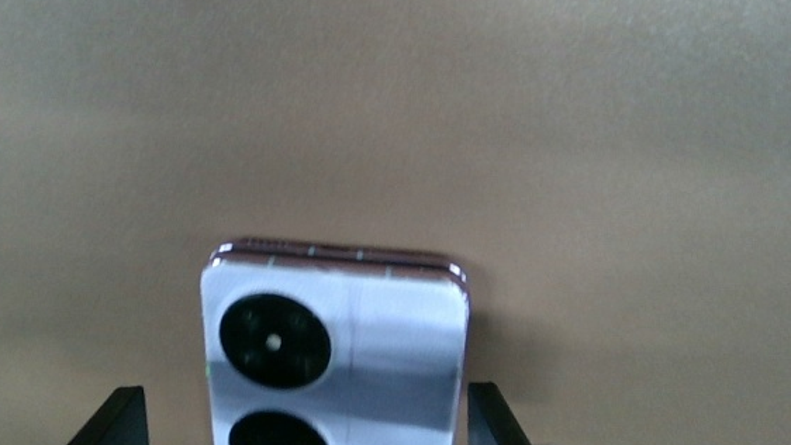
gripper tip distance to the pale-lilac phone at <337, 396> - 0.016 m
